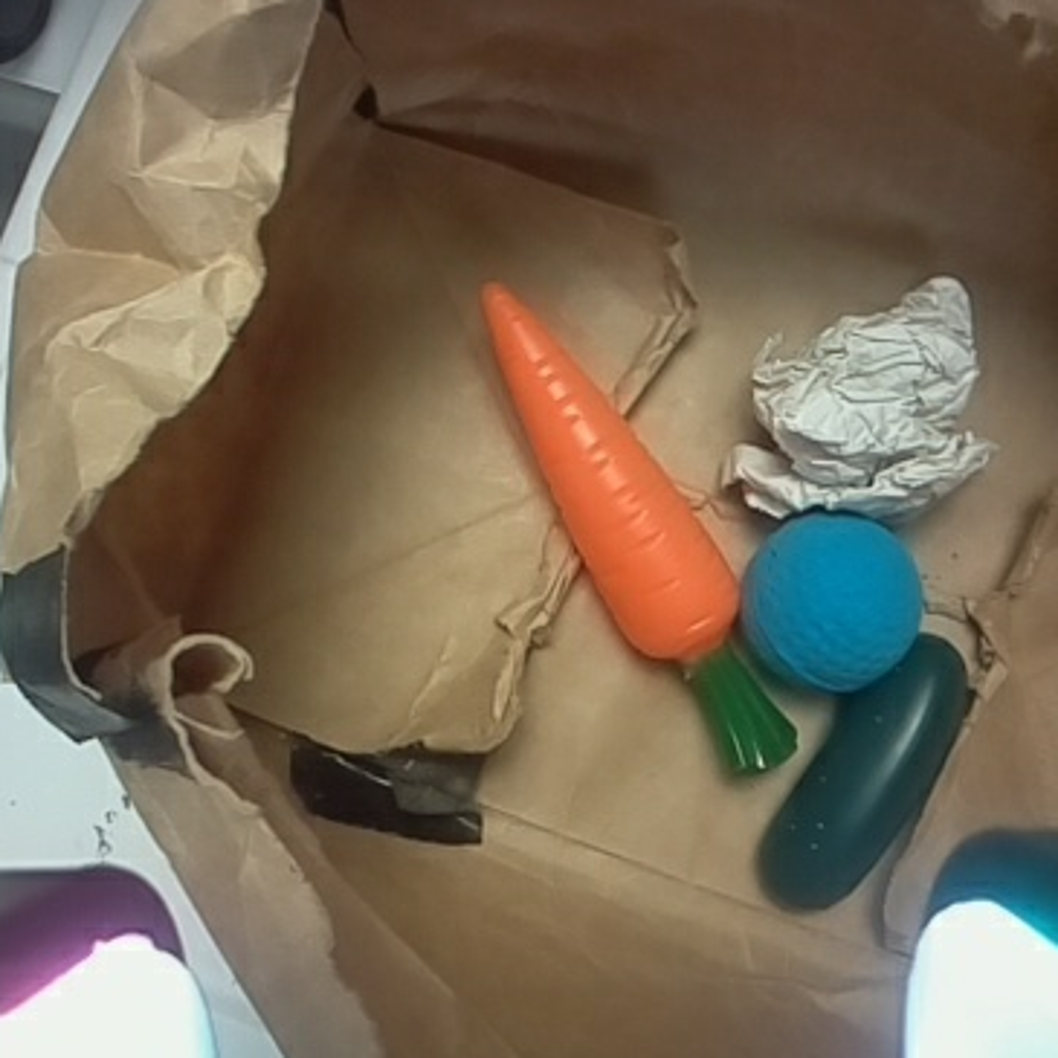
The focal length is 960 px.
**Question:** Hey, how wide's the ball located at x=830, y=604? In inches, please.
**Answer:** Around 1.5 in.

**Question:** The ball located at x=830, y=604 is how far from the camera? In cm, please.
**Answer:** Around 19.9 cm.

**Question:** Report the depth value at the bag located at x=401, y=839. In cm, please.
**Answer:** Around 22.8 cm.

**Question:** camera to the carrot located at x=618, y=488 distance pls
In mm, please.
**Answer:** Around 206 mm.

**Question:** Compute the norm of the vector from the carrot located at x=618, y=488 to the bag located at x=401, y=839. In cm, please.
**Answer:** Around 9.7 cm.

